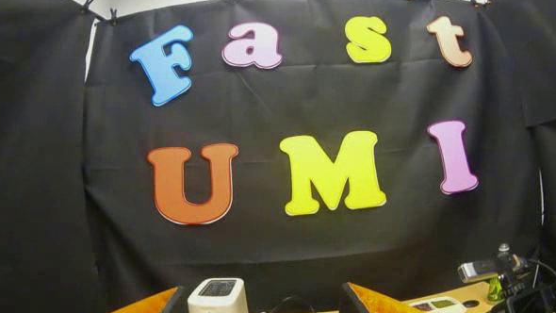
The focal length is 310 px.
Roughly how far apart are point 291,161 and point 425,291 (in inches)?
28.48

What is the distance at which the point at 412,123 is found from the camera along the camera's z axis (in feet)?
3.39

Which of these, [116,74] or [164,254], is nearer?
[164,254]

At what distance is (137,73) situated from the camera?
3.621ft

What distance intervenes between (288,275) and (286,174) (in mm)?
394

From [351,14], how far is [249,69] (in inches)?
21.28

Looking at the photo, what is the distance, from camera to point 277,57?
111.8 cm

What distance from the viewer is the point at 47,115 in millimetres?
857

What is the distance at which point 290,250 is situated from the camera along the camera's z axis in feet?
3.18

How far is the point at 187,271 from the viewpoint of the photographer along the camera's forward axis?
94.8cm

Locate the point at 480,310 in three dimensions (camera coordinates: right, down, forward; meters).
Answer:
(0.599, 0.508, 0.623)

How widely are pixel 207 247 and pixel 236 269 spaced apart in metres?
0.13

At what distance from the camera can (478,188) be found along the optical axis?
95.1 cm

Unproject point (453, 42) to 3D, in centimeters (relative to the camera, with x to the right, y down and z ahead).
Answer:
(79.0, -57.7, 109.3)

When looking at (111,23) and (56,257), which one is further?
(111,23)

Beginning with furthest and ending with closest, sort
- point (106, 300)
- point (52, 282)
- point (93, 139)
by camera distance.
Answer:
point (93, 139)
point (106, 300)
point (52, 282)

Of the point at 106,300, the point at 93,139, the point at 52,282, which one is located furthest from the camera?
the point at 93,139

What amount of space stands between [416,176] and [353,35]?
2.252ft

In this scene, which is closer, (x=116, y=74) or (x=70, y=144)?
(x=70, y=144)

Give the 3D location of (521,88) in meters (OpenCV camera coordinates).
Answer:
(1.083, -0.346, 0.977)

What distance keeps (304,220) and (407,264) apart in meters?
0.41

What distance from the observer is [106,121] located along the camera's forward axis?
3.457 ft

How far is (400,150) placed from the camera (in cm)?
102.8
